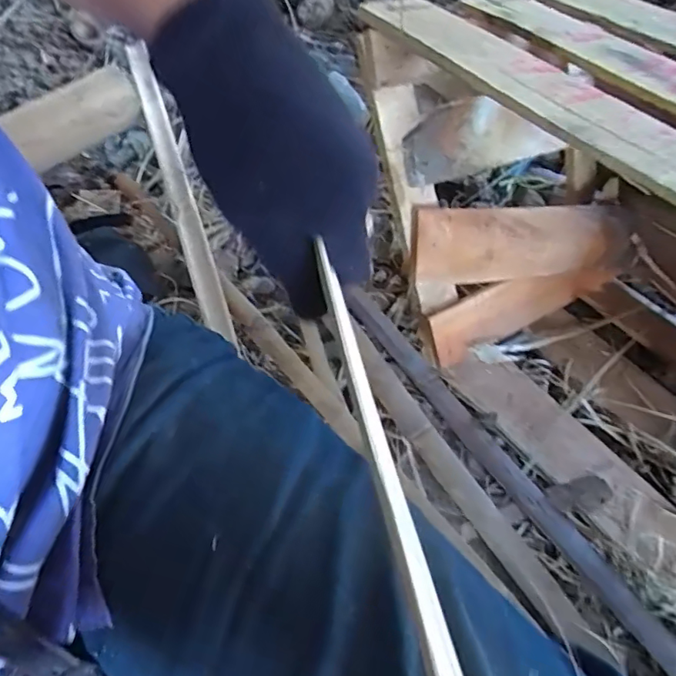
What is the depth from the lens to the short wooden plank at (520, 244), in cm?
57.2
